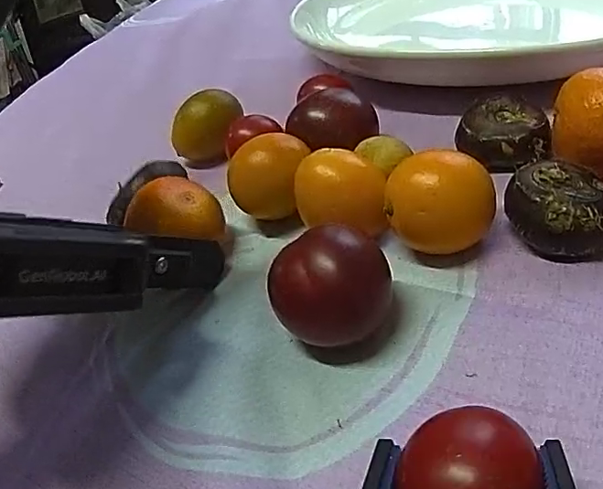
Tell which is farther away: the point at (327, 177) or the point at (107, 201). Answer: point at (107, 201)
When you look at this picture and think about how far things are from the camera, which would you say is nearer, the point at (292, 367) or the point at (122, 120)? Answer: point at (292, 367)
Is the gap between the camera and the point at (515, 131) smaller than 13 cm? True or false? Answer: False.
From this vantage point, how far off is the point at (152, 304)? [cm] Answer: 23.1
